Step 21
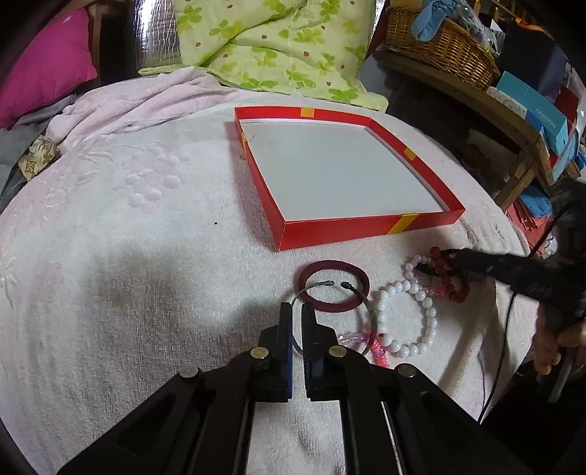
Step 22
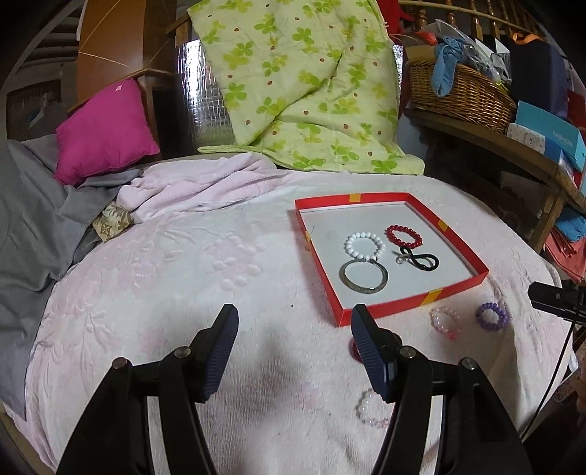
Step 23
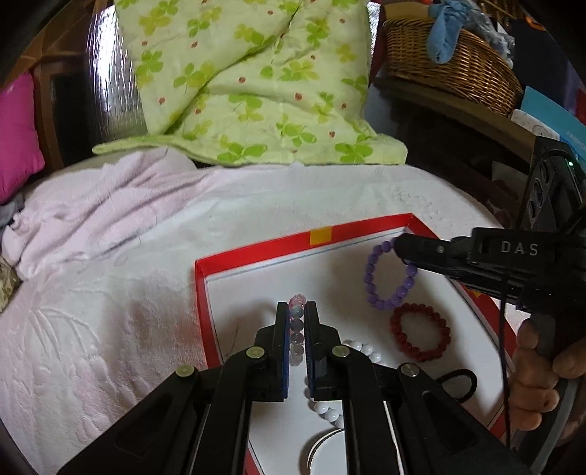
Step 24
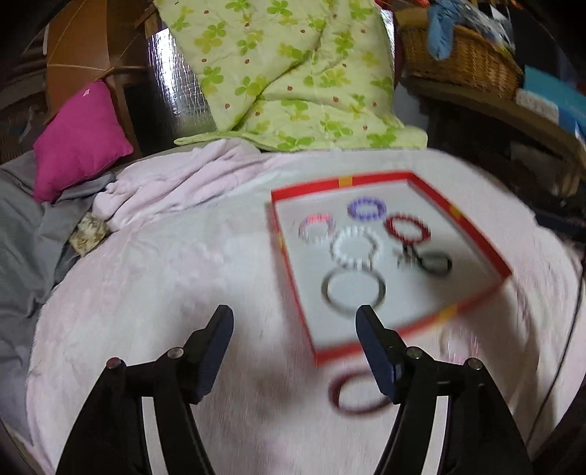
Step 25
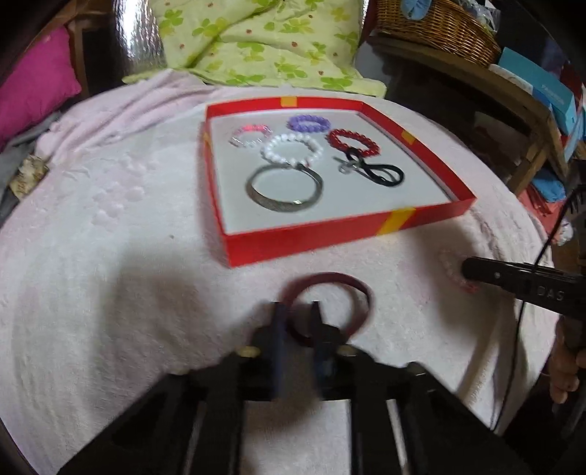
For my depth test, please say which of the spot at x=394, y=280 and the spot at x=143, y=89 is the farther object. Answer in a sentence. It's the spot at x=143, y=89.
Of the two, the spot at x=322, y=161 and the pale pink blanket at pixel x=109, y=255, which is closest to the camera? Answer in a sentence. The pale pink blanket at pixel x=109, y=255 is closer.
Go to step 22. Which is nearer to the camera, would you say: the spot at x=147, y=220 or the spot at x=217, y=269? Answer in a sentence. The nearer one is the spot at x=217, y=269.
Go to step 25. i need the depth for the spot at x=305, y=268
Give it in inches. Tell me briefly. 5.8 in from the camera.
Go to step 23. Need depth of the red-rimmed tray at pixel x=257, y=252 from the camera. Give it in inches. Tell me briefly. 8.2 in or so.
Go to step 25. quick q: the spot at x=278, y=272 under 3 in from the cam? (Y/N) N.
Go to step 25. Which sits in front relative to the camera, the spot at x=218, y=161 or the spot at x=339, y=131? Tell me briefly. Looks like the spot at x=218, y=161.
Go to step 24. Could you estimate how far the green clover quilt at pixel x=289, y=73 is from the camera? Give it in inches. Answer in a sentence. It's about 24.8 in away.
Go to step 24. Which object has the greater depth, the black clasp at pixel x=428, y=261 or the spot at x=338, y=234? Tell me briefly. the spot at x=338, y=234
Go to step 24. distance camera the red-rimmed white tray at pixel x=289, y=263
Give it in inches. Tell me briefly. Roughly 9.7 in from the viewpoint.
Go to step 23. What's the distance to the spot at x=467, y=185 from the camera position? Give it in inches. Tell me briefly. About 25.4 in from the camera.
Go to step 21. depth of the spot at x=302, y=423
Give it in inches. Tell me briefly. 4.2 in, roughly.
